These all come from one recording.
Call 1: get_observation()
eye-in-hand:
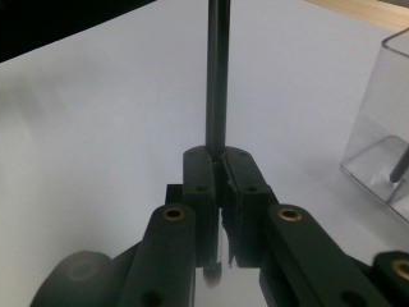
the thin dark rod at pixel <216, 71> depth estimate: 78 mm
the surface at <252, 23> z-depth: 384 mm
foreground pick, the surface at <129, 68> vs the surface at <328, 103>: the surface at <328, 103>
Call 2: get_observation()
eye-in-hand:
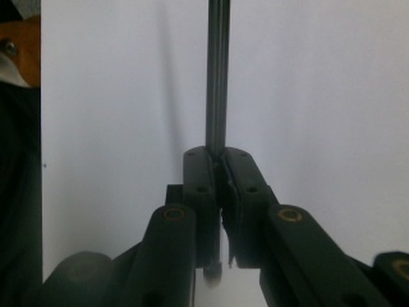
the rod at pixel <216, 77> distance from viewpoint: 81 mm
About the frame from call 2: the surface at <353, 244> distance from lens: 175 mm
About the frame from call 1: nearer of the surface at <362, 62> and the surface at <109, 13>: the surface at <362, 62>
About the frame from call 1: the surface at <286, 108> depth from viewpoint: 266 mm
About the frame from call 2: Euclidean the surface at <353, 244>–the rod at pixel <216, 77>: 150 mm
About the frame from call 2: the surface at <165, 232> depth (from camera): 63 mm
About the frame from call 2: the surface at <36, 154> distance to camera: 243 mm
